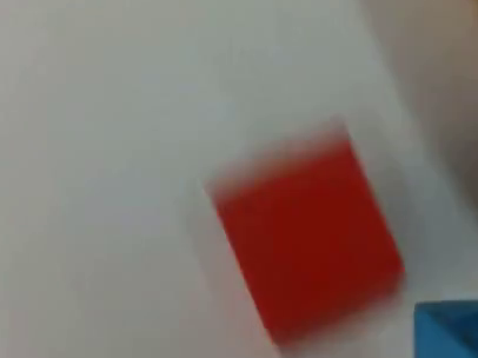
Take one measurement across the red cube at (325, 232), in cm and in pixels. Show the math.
Actual size ≈ 4.6 cm
Edges: (239, 270), (380, 208)
Size in pixels = √((380 − 239)² + (270 − 208)²) = 154 px
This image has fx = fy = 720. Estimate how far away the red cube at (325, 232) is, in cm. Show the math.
Depth = focal length × actual size ÷ size in pixels = 720 × 4.6 ÷ 154 = 21.5 cm
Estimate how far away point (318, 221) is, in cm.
21.6
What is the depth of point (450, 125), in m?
0.27
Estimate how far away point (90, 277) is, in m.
0.27
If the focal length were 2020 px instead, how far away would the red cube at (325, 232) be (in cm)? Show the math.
Depth = focal length × actual size ÷ size in pixels = 2020 × 4.6 ÷ 154 = 60.3 cm
